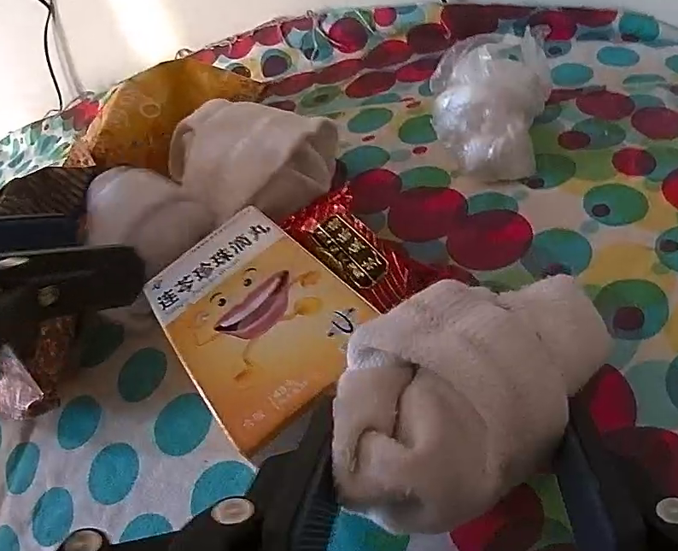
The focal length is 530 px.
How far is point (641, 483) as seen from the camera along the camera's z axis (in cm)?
7.1

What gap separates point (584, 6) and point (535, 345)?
0.257 m

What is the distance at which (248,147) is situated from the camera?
0.634 feet

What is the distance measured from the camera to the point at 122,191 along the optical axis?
0.179 meters

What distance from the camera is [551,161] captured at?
196mm

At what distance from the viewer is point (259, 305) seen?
0.138m

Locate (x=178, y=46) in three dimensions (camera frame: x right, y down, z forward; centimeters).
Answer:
(-13.0, -17.1, 36.4)

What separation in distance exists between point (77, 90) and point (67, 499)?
390mm

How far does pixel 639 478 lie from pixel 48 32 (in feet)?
1.673

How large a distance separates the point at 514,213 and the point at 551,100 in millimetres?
84

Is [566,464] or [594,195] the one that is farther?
[594,195]

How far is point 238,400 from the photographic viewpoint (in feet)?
0.394

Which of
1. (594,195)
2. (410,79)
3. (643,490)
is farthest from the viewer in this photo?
(410,79)

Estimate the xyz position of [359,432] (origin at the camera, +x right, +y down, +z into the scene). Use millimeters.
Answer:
(3, 28, 92)

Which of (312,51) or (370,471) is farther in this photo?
(312,51)

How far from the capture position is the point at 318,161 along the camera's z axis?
19.3cm

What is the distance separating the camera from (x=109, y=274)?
151mm

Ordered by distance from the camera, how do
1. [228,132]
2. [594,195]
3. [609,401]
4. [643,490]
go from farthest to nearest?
[228,132], [594,195], [609,401], [643,490]

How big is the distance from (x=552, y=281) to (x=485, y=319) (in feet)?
0.083

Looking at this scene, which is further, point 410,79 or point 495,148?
point 410,79

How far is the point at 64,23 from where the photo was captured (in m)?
0.373

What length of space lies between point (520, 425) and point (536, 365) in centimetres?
1.2

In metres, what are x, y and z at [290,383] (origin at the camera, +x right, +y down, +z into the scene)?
(-0.012, 0.024, 0.119)
